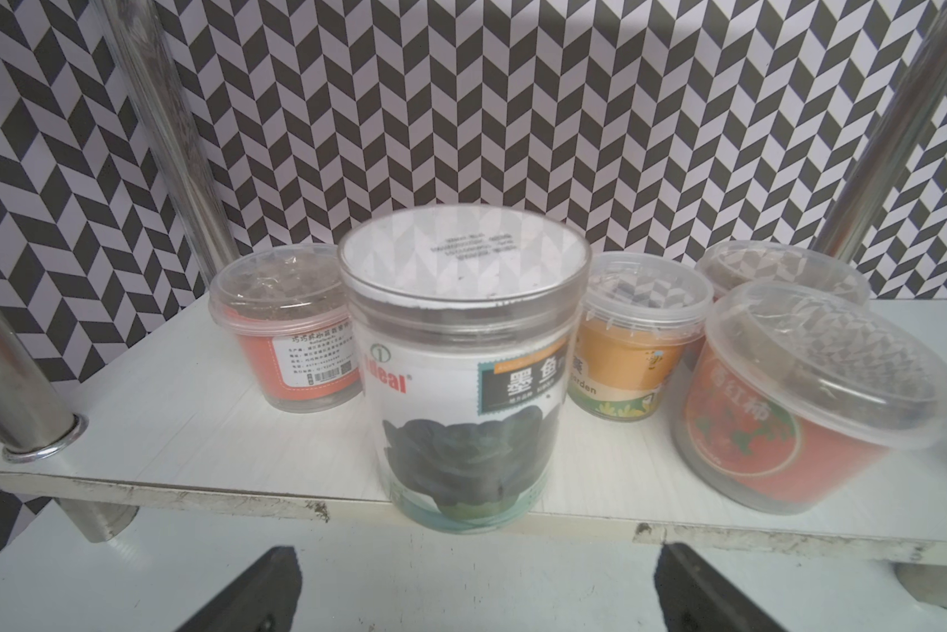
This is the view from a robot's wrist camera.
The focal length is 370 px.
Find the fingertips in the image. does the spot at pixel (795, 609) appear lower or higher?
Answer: The spot at pixel (795, 609) is lower in the image.
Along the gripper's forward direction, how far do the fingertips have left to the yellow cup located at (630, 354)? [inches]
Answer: Looks like 4.8 inches.
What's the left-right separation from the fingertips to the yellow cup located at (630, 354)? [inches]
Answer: From here, 3.7 inches right.
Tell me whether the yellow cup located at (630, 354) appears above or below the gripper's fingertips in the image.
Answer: The yellow cup located at (630, 354) appears above the gripper's fingertips in the image.
